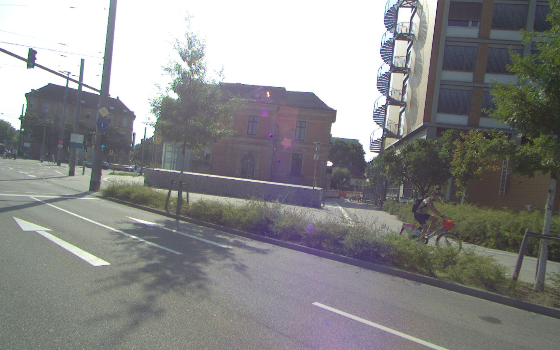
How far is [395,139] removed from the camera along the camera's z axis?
38320 mm

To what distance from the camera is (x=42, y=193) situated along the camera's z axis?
14115 mm

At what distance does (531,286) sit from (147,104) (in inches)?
504

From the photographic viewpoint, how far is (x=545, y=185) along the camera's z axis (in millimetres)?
18168

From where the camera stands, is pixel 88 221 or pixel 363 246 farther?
pixel 88 221

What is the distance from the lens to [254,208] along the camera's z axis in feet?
34.6

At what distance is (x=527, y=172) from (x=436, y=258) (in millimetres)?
2350

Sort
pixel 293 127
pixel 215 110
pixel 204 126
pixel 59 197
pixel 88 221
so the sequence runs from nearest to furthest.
pixel 88 221 < pixel 204 126 < pixel 215 110 < pixel 59 197 < pixel 293 127

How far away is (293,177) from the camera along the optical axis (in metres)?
41.0

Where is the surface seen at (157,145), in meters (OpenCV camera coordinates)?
(-10.31, -2.35, 27.15)

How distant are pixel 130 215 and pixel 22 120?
83.4 metres

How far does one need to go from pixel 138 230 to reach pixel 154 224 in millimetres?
1254

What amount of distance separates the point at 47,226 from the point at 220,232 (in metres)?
4.17

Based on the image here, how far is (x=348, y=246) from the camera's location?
763 centimetres

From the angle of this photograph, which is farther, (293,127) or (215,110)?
(293,127)

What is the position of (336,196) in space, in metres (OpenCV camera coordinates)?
(8.65, 3.18, 48.15)

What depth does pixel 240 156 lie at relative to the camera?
4131cm

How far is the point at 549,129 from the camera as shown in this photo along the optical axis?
20.2 ft

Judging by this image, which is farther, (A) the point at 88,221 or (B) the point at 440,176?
(B) the point at 440,176

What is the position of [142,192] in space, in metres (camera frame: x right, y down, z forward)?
(-6.31, 0.76, 14.73)

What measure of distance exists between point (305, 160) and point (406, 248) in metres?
34.0

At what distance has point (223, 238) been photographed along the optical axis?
860cm

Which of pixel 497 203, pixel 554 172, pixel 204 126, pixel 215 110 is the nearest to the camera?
pixel 554 172
